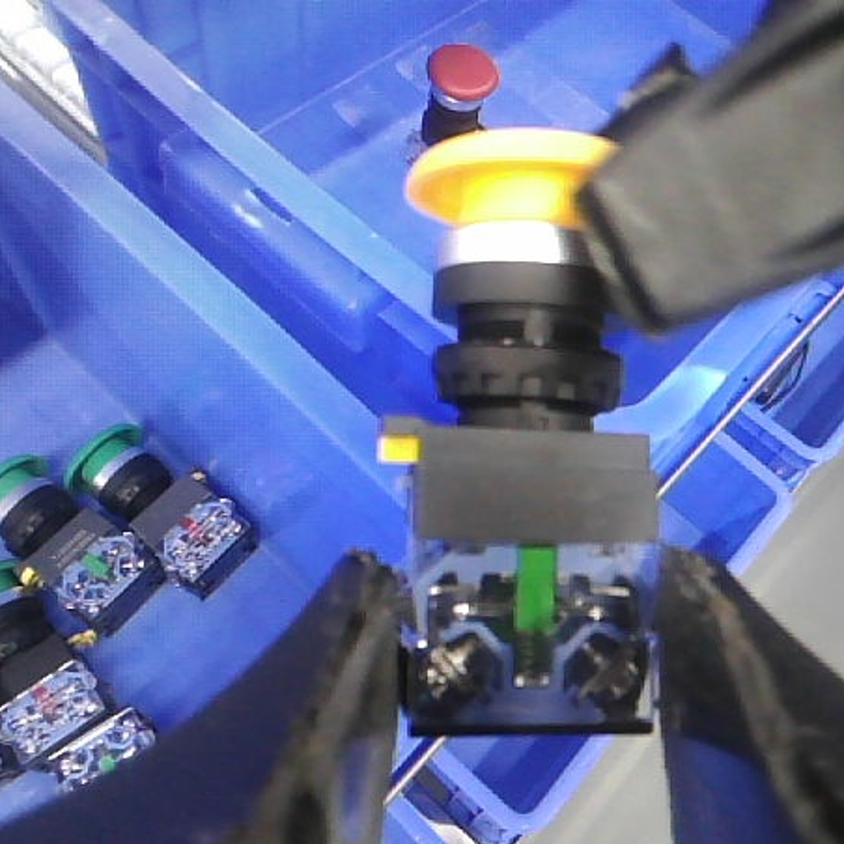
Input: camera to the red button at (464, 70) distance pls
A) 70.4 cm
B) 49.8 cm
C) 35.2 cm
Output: B
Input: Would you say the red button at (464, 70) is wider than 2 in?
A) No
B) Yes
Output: A
